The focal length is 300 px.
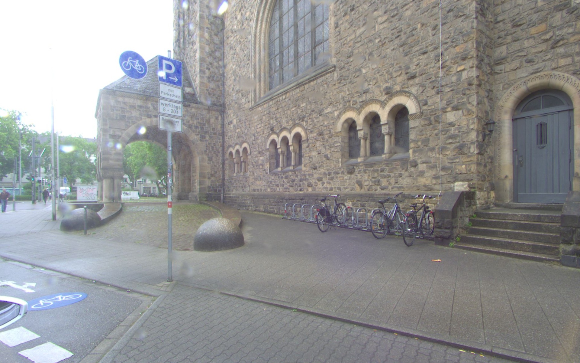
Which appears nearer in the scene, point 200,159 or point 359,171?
point 359,171

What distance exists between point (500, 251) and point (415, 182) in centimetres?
311

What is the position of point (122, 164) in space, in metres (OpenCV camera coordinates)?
(-9.63, -1.25, 16.98)

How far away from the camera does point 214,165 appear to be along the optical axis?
65.8 feet

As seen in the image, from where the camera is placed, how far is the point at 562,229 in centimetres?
572

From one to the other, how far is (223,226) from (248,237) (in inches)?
61.2

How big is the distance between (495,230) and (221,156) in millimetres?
16987

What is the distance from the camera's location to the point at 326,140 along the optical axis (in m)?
12.0

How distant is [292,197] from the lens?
13.6m

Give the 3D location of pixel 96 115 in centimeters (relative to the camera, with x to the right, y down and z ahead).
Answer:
(-1424, -504, 2178)

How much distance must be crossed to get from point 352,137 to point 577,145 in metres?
6.24

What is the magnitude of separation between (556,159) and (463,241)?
309 centimetres

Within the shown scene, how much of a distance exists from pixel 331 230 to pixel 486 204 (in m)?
4.31

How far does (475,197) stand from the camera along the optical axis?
23.4ft

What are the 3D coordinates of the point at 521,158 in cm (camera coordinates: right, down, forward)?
(596, -69, 764)

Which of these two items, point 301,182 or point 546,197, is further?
point 301,182

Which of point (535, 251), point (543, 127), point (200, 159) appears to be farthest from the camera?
point (200, 159)

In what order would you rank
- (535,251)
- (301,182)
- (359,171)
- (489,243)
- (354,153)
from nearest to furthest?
(535,251)
(489,243)
(359,171)
(354,153)
(301,182)

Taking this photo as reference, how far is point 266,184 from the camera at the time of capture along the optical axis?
15.8 m

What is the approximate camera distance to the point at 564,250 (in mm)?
5063

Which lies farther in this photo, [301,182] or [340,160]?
[301,182]

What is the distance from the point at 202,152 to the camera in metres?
19.6

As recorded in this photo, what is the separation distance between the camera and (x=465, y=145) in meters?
7.49
